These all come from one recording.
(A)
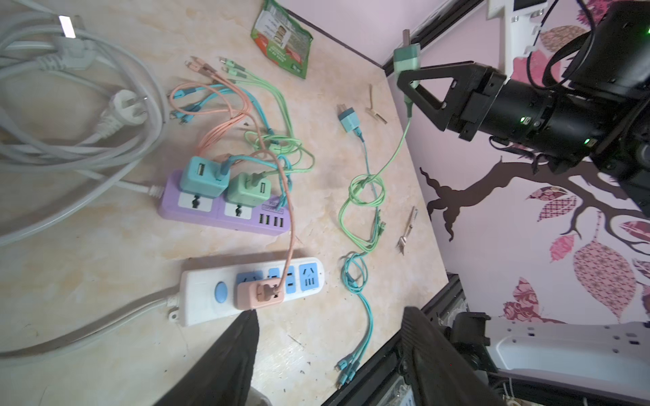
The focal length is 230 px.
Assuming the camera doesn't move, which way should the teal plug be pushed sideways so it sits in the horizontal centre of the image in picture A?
Right.
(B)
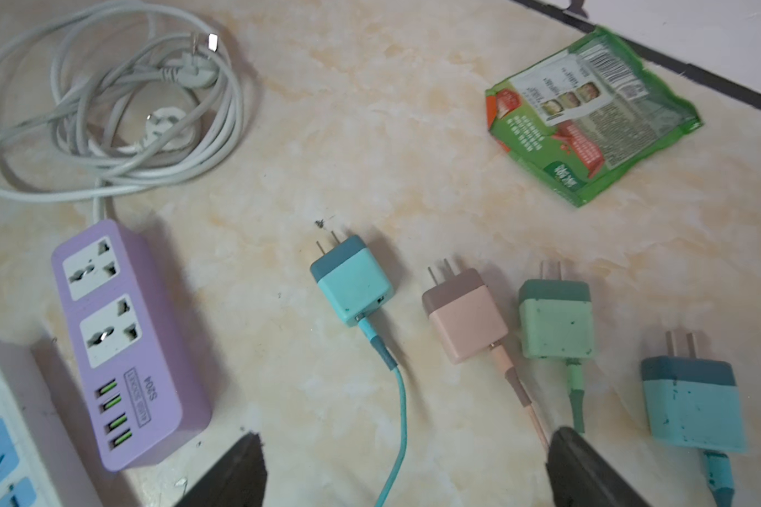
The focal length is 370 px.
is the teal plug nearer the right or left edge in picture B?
Right.
